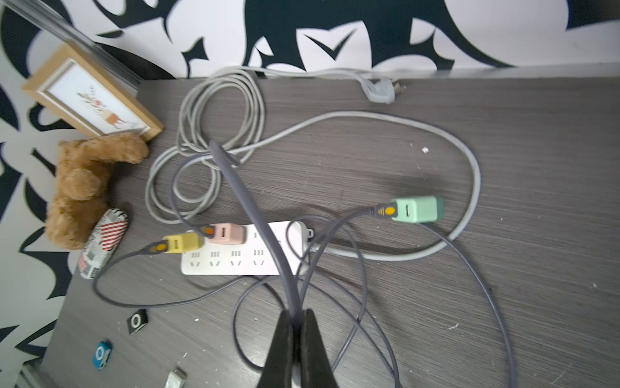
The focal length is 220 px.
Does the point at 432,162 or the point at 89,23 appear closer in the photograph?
the point at 432,162

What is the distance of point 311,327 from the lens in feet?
0.263

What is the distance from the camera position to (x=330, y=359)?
0.295m

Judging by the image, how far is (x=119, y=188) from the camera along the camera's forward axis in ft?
1.732

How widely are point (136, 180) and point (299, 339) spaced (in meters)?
0.585

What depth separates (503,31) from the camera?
0.880ft

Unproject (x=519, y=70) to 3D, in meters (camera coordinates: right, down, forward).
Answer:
(0.301, -0.159, 0.296)

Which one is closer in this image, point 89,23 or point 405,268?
point 405,268

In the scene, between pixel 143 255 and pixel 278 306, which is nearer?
pixel 278 306

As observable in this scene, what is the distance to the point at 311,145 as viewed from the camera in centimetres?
37.2

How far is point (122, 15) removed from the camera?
16.30 inches

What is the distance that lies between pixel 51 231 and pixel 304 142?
0.550 metres

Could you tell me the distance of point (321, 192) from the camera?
1.141 ft

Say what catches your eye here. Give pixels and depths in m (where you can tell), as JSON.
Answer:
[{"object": "grey cable", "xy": [264, 226]}, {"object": "striped can", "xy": [103, 242], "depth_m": 0.471}]

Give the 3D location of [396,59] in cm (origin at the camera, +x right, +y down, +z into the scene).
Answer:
(15.4, -19.9, 34.1)

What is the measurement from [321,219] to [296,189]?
0.210 feet

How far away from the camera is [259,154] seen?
40.6 cm

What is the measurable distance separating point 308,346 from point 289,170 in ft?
1.045
